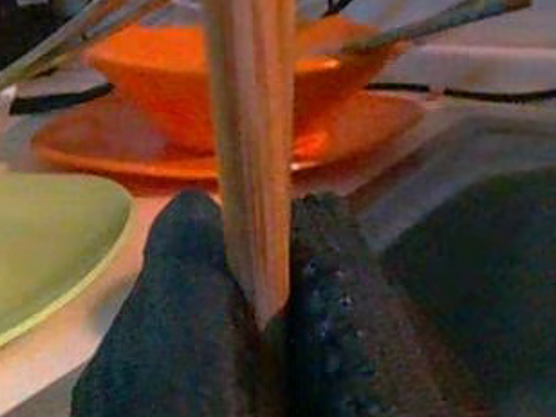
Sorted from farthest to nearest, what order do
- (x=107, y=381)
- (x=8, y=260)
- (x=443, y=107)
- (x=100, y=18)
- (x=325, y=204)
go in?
(x=443, y=107)
(x=8, y=260)
(x=100, y=18)
(x=325, y=204)
(x=107, y=381)

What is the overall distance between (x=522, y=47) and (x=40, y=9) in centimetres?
41.8

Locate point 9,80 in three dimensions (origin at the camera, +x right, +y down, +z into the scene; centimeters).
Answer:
(-8.3, -4.0, 21.5)

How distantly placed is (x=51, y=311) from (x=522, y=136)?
31.1 cm

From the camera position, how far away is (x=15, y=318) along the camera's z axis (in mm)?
205

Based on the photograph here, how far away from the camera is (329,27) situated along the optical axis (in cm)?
46.6

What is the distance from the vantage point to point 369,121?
0.41 meters

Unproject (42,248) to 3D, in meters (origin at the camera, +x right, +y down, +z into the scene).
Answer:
(-0.085, 0.014, 0.253)

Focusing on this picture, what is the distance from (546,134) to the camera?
43.1 centimetres

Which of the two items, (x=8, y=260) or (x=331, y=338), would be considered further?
(x=8, y=260)

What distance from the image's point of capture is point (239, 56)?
67 millimetres

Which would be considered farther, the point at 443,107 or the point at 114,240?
the point at 443,107

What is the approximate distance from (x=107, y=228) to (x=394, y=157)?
7.23 inches

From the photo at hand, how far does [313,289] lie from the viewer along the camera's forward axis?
0.07 meters

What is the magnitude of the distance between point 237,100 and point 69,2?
2.192 ft

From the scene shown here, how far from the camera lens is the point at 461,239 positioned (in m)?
0.36

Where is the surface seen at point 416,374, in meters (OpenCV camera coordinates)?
(0.012, 0.014, 0.064)

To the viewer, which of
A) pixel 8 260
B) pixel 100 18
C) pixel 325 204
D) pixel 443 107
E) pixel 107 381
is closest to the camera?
pixel 107 381

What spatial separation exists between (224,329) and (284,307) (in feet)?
0.04

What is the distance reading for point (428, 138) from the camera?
0.43m

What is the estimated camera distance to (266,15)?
2.63 inches

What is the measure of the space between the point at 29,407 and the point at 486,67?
16.32 inches
